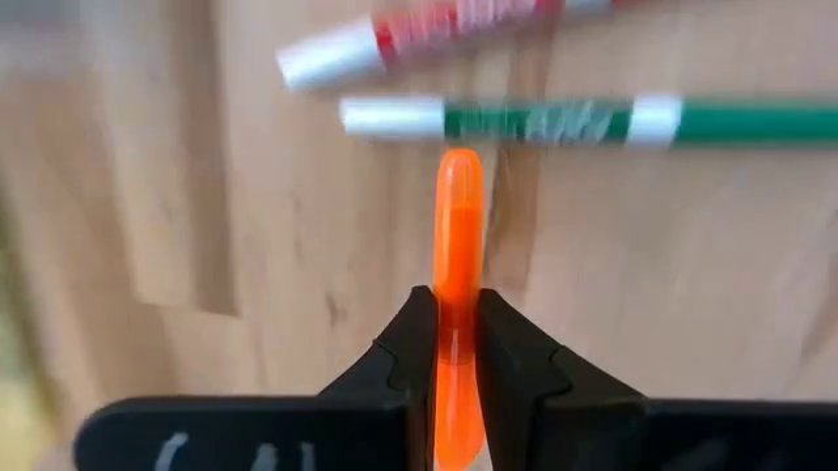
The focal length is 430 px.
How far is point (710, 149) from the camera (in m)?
0.114
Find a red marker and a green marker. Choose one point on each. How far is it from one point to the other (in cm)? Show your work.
Red marker: at (359, 50), depth: about 11.3 cm
Green marker: at (661, 122), depth: about 10.5 cm
Difference across the image: about 7.9 cm
Depth difference = 11.3 - 10.5 = 0.8 cm
Total distance = sqrt(difference across the image^2 + depth difference^2) = sqrt(7.9^2 + 0.8^2) = 7.9 cm
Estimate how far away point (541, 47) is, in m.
0.112
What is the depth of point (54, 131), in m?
0.144
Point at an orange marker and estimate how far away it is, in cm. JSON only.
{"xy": [458, 233], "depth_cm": 8.7}
